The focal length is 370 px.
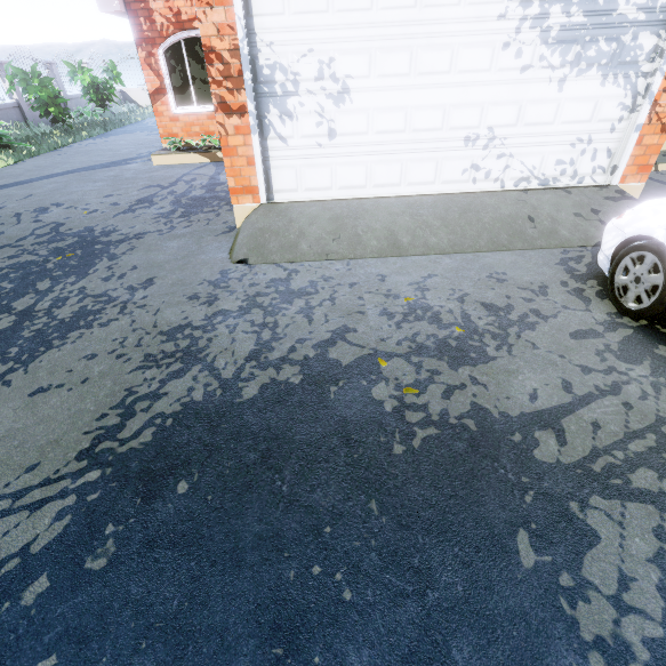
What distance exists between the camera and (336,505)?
6.51 feet

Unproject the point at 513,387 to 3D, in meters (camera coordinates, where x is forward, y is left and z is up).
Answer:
(2.69, -1.30, -0.40)

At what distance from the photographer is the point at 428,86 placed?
15.5ft

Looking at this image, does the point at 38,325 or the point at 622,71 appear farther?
the point at 622,71

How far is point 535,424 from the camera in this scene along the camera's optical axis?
242cm

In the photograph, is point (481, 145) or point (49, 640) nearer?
point (49, 640)

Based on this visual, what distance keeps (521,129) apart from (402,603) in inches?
225

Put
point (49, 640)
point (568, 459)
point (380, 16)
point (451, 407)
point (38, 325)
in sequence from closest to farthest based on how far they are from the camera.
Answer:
point (49, 640)
point (568, 459)
point (451, 407)
point (38, 325)
point (380, 16)

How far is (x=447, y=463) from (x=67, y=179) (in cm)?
1029

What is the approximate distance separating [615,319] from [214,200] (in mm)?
6221

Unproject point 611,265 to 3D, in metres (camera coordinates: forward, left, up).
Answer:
(3.52, -2.59, 0.63)

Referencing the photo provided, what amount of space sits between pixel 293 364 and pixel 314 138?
11.6 feet

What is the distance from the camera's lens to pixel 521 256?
4.44m

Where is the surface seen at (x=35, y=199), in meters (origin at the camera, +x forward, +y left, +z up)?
(7.16, 5.97, 2.68)

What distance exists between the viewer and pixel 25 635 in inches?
59.8

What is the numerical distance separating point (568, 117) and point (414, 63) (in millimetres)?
2232

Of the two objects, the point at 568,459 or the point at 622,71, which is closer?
the point at 568,459

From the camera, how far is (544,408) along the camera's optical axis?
2.53 m

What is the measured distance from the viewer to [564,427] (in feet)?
7.84

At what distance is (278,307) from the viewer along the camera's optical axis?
3641 mm

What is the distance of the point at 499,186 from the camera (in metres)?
5.52

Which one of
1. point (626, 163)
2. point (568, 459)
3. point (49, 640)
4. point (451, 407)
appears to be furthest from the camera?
point (626, 163)

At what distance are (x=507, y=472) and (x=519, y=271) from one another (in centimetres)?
271
